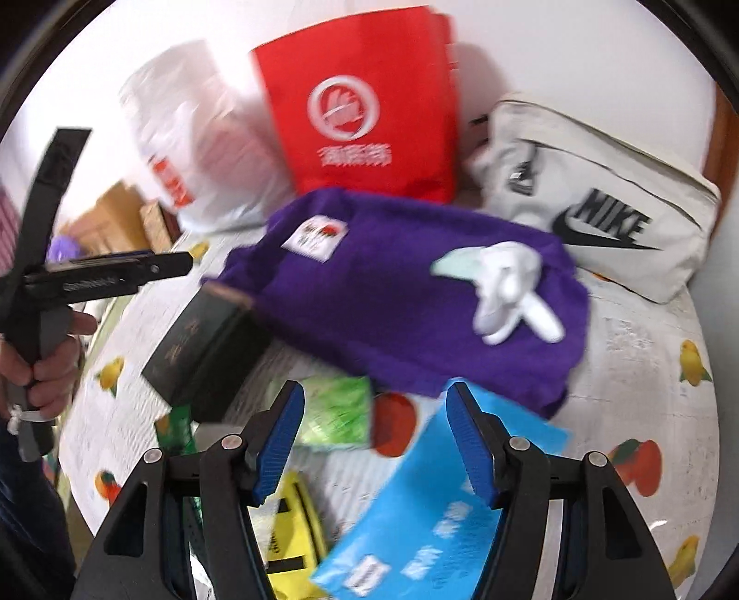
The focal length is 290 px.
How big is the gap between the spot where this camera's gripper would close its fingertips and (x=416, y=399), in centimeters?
9.9

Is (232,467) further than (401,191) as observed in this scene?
No

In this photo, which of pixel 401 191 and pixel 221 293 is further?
pixel 401 191

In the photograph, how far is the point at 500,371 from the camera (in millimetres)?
196

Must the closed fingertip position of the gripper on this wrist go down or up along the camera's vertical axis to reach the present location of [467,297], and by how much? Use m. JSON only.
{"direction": "up", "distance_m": 0.052}

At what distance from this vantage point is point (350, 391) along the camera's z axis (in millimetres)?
202

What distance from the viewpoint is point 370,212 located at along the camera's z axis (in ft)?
1.16

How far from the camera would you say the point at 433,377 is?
0.19m

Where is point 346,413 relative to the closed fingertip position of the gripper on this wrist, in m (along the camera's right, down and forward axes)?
(-0.022, 0.035, 0.065)

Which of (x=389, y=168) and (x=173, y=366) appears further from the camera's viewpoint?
(x=389, y=168)

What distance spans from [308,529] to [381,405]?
4.48 inches

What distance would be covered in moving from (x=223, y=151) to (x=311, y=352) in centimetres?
30.5

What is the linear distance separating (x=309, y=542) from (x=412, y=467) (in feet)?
0.31

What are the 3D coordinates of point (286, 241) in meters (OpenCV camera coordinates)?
(-0.114, -0.092, 0.343)

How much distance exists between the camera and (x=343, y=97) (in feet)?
0.82

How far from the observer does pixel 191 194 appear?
0.32 metres

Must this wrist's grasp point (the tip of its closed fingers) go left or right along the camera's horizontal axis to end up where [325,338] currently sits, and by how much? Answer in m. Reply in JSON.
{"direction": "left", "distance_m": 0.040}

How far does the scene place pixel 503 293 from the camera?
0.651ft

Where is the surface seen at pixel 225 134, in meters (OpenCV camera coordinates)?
(-0.208, -0.249, 0.295)

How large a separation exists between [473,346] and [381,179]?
231mm

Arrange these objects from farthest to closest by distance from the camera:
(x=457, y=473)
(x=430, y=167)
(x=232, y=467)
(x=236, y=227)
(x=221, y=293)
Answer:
(x=236, y=227), (x=430, y=167), (x=221, y=293), (x=457, y=473), (x=232, y=467)

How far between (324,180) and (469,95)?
0.810 ft

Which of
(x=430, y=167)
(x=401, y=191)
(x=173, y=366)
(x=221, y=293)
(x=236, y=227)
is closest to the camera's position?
(x=173, y=366)

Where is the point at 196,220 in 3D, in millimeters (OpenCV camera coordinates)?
(-299, -156, 386)

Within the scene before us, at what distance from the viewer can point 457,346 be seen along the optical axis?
23.5cm

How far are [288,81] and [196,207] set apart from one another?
22.8 cm

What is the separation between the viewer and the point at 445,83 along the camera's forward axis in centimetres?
22.6
